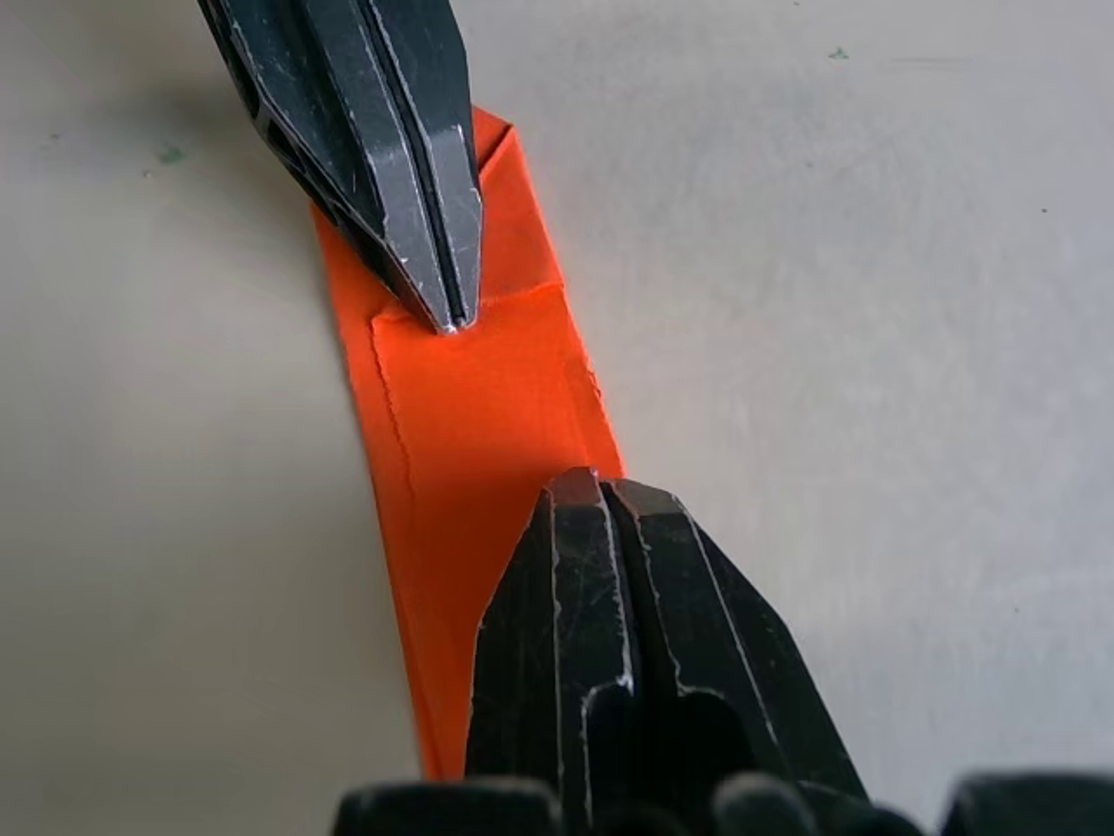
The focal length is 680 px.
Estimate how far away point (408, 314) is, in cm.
11.4
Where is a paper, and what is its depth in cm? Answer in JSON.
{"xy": [467, 429], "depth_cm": 10.8}
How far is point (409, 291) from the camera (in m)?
0.107
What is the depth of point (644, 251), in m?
0.121
